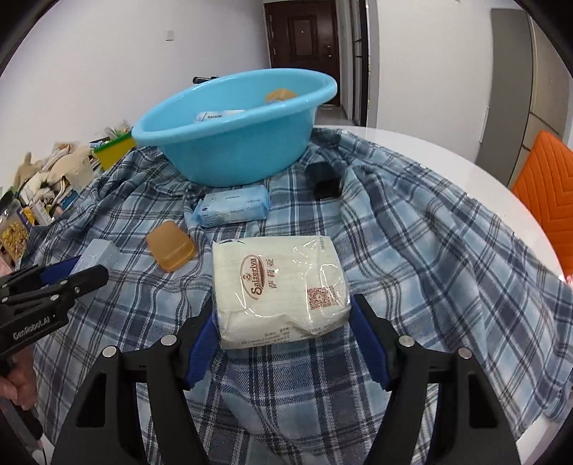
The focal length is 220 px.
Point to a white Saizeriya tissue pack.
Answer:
(279, 290)

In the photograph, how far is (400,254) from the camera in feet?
0.594

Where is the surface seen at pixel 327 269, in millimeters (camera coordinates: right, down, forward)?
(24, 17, 123)

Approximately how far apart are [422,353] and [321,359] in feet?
0.276

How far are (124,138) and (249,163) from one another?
0.418 meters

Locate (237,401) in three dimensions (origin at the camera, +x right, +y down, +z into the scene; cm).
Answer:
(-2.7, 9.2, 9.8)

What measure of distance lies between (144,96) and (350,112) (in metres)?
2.882

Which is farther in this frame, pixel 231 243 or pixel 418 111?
pixel 418 111

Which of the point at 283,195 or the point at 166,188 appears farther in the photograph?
the point at 166,188

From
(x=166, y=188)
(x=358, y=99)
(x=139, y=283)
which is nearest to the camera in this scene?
(x=139, y=283)

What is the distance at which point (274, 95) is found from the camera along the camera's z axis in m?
0.301

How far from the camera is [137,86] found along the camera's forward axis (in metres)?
0.702

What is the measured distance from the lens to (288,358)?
134 millimetres

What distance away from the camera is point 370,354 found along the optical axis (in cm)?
7.7

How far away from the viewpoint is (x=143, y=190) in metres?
0.297

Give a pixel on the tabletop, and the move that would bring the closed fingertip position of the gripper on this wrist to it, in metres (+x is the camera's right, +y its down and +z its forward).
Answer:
(448, 157), offset (0.343, -0.210, 0.217)

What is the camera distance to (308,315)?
105 millimetres

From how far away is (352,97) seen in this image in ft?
8.548

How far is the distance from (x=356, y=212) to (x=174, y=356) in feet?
0.586
